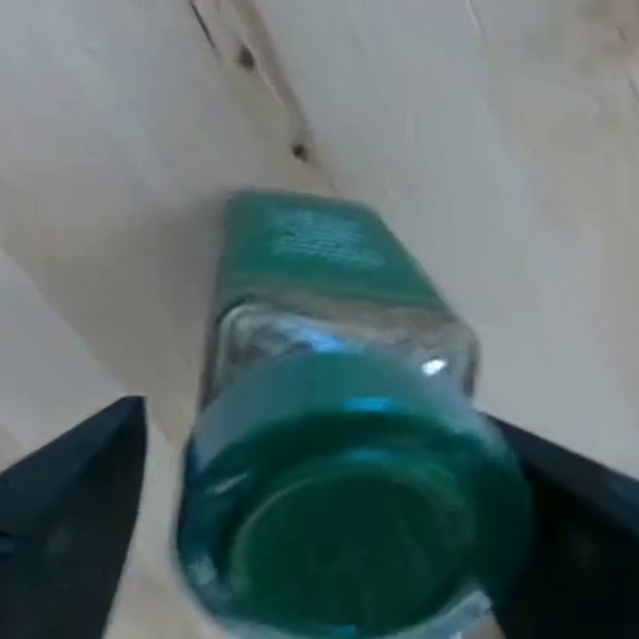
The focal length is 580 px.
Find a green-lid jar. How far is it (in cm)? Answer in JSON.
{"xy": [341, 480], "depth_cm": 6.6}
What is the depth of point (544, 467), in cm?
7.5
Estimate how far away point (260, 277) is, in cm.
9.6
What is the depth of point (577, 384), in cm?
18.4
